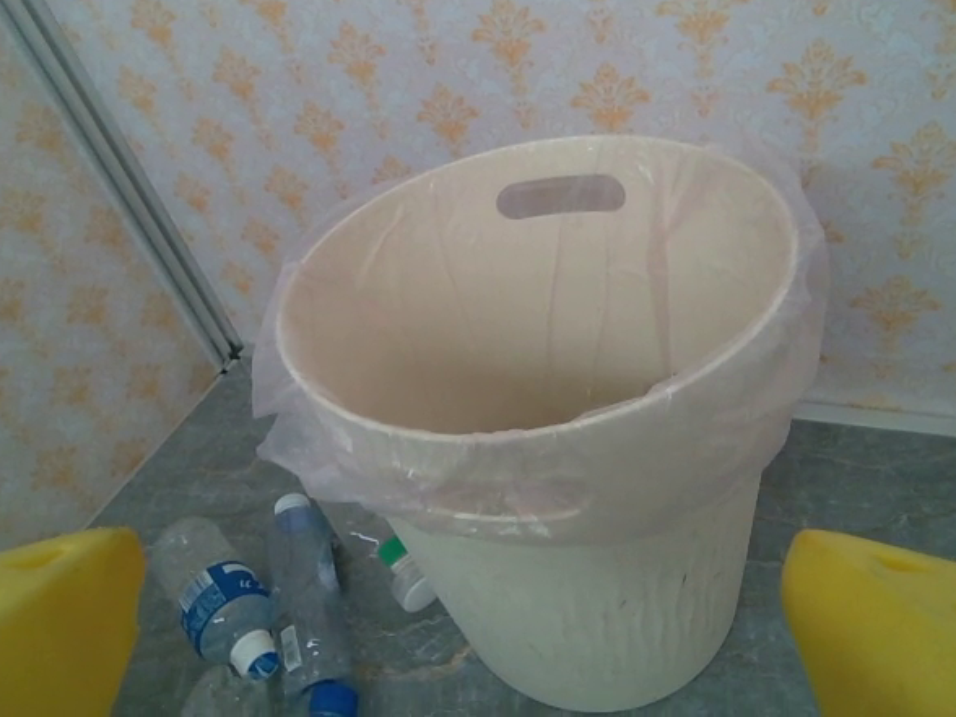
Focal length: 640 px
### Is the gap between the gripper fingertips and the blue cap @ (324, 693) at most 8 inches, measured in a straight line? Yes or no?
no

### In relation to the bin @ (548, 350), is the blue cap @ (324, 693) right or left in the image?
left

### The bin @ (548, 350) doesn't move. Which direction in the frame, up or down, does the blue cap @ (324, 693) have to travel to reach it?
up

